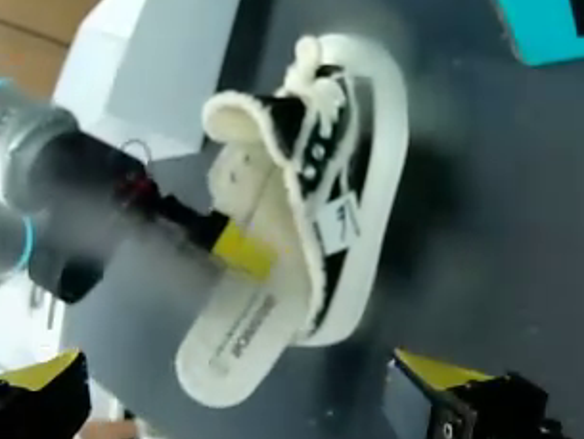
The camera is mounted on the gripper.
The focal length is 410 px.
Query: Give the 3D distance separating the spot at (173, 361) and the spot at (207, 148).
[a] 10.5 inches
[b] 21.1 inches
Result: a
Query: Give the 3D distance separating the spot at (487, 150) and the spot at (437, 413).
[a] 13.6 inches
[b] 9.4 inches
Result: b
Query: Give the 3D distance separating the spot at (173, 46) and the spot at (552, 4).
[a] 17.1 inches
[b] 4.7 inches
[c] 8.9 inches
[d] 2.4 inches
Result: a
Query: Taking the spot at (573, 349) as the closer one, how much farther is the spot at (173, 46)?
[a] 10.9 inches
[b] 5.1 inches
Result: a
Query: the depth at the spot at (173, 361)?
[a] 37.7 inches
[b] 8.1 inches
[c] 17.5 inches
Result: c
Query: In terms of distance from the camera, by what margin does the spot at (487, 150) exceed the spot at (437, 413)?
[a] 7.5 inches
[b] 3.7 inches
[c] 15.6 inches
[d] 32.3 inches
Result: a
Query: Depth of the spot at (552, 4) from the viewer?
[a] 10.7 inches
[b] 7.3 inches
Result: b
